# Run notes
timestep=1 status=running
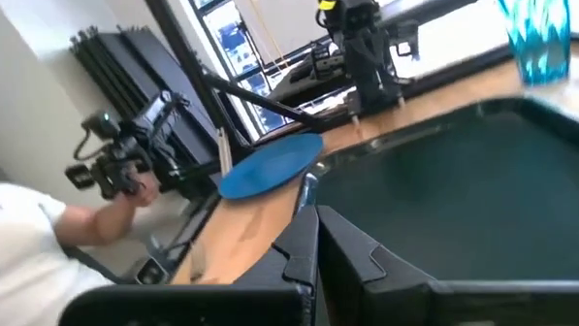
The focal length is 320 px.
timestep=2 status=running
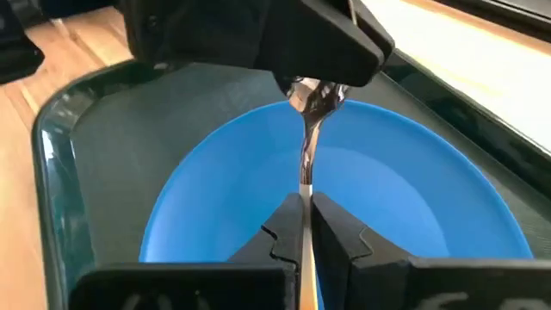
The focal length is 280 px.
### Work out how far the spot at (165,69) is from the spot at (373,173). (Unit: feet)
approx 0.8 feet

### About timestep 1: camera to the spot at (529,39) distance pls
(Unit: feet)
Depth: 1.6 feet.

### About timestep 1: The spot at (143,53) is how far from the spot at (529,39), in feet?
Looks like 8.9 feet.

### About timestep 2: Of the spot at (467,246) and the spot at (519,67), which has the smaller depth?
The closer one is the spot at (467,246).

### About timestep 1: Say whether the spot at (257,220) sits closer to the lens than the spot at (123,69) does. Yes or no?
yes

